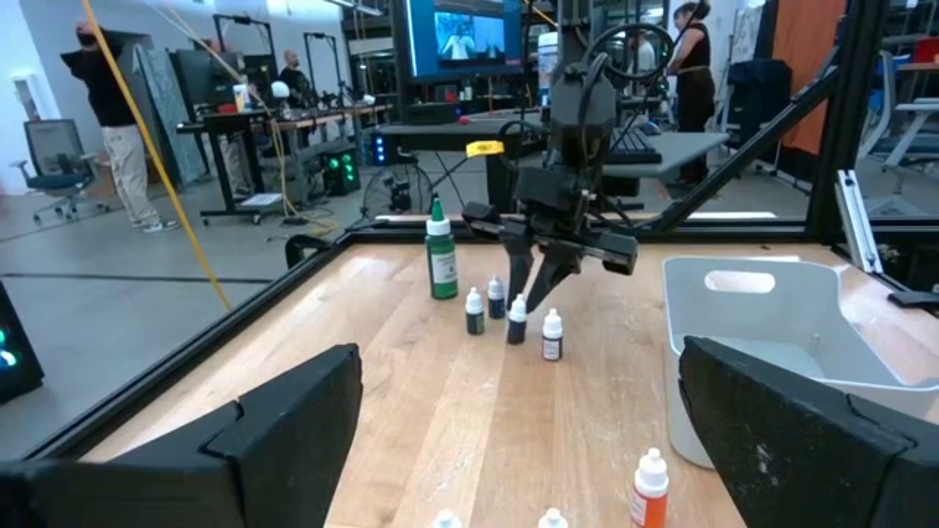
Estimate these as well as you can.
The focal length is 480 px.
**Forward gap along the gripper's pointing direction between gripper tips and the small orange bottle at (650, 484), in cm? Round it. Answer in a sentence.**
Along where the gripper points, the separation between its tips and the small orange bottle at (650, 484) is 11 cm.

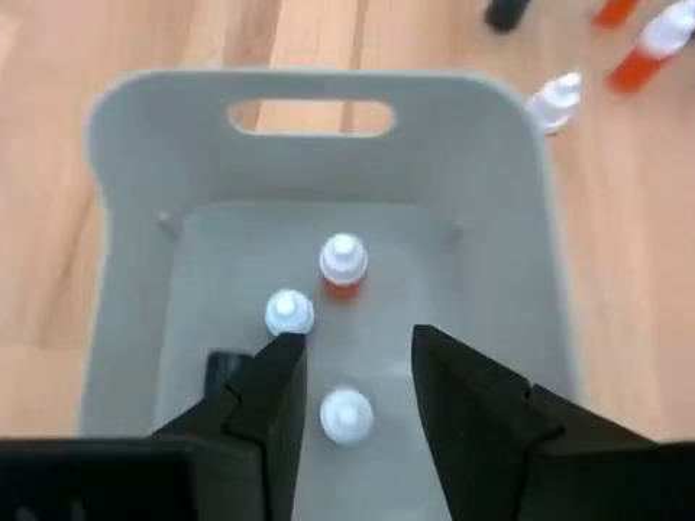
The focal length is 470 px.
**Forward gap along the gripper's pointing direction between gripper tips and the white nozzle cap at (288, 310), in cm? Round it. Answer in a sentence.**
Along where the gripper points, the separation between its tips and the white nozzle cap at (288, 310) is 6 cm.

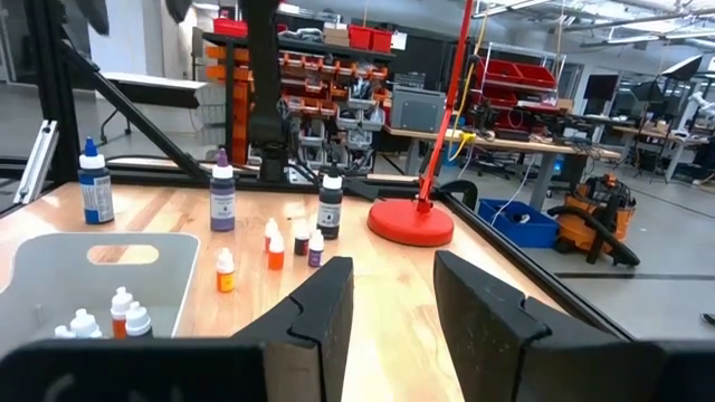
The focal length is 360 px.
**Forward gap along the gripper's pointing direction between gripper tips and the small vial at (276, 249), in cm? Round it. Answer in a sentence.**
Along where the gripper points, the separation between its tips and the small vial at (276, 249) is 30 cm.

